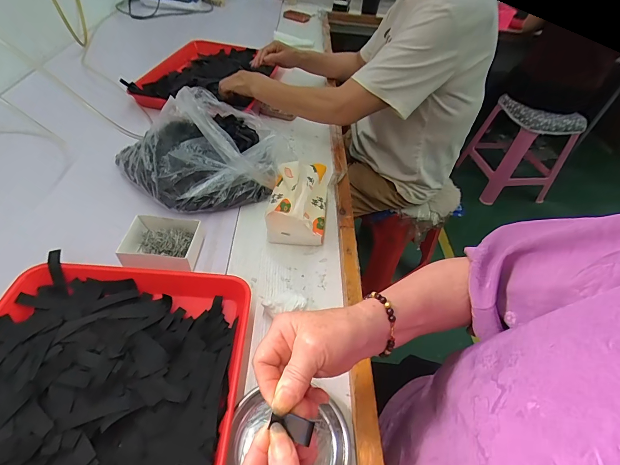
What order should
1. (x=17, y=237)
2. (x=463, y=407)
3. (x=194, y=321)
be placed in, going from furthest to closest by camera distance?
(x=17, y=237), (x=194, y=321), (x=463, y=407)

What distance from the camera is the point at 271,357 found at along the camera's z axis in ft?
0.885

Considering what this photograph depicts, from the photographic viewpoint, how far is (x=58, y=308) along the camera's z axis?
0.424m

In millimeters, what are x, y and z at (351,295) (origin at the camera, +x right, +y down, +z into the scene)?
(58, 87, 456)

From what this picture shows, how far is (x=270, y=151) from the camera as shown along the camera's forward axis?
0.637 meters

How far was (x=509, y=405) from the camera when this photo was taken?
0.804 feet

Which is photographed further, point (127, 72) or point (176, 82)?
point (127, 72)

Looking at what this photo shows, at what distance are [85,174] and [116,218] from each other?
0.401ft

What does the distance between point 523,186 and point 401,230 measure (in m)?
1.024

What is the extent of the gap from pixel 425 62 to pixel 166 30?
116.4 cm

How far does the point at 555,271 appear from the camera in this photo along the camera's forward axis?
0.984 ft

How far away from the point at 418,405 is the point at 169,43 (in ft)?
5.090

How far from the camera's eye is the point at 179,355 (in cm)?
39.0

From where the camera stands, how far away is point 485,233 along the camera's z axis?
168.8cm

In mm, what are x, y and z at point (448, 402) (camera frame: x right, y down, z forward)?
(137, 168, 324)

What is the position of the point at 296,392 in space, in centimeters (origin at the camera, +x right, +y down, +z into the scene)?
(-1.0, 12.3, 25.3)

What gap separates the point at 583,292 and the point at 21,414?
52.5 centimetres

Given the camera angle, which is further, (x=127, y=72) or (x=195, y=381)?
(x=127, y=72)

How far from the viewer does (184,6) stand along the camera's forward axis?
133.0cm

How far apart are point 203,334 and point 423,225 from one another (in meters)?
0.720

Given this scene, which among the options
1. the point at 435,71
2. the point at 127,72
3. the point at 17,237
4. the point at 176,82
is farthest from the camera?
the point at 127,72

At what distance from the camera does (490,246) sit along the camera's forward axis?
0.369m

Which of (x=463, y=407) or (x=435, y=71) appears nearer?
(x=463, y=407)
